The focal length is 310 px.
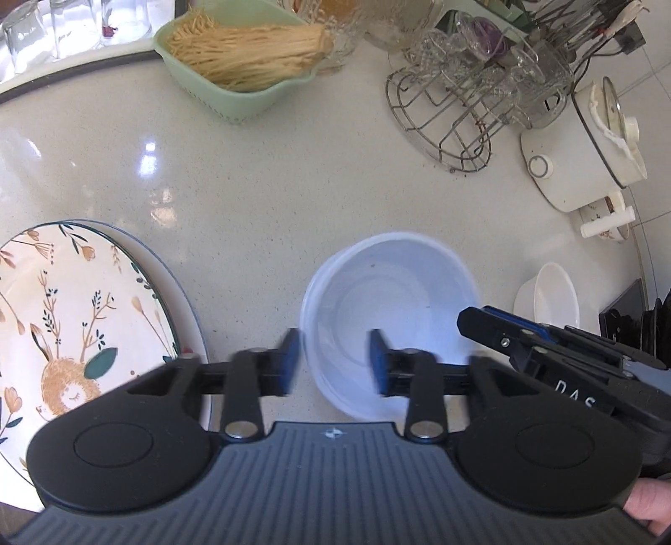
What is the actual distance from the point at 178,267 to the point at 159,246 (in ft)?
0.08

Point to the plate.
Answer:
(63, 319)

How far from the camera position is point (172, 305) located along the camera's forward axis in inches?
6.65

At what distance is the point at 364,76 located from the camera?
1.097ft

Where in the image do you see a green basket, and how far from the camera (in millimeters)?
(238,63), 209 millimeters

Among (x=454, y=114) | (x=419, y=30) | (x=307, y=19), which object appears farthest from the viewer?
(x=454, y=114)

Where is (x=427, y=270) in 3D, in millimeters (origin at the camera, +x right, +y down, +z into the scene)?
(60, 4, 199)

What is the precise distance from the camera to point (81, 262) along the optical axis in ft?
0.52

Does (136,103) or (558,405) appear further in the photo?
(136,103)

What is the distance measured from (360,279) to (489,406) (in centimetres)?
13.6

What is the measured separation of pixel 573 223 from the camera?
44.9 centimetres

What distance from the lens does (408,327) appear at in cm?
21.2

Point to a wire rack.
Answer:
(444, 121)

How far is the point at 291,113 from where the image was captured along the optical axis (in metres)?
0.28

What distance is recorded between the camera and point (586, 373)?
9.3 centimetres

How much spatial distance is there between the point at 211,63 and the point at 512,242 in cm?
38.6

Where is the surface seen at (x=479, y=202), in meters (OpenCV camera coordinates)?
(0.174, -0.074, 0.348)

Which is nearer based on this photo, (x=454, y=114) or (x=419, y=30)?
(x=419, y=30)

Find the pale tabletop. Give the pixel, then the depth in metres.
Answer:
(293, 176), 0.266 metres

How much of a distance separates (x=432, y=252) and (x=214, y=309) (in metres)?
0.16

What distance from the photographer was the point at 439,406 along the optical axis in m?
0.07
